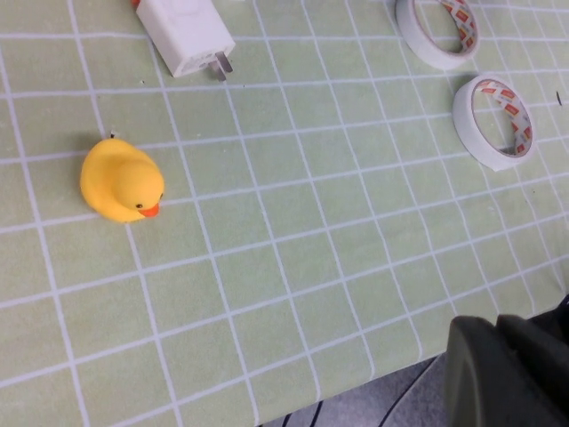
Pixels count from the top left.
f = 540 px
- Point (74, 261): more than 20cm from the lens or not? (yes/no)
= Yes
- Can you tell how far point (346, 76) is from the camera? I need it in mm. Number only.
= 459
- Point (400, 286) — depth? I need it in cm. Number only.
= 41.9
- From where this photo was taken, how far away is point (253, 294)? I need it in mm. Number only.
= 357
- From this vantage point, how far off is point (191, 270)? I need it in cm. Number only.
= 34.1
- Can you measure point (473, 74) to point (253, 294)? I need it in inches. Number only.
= 13.6
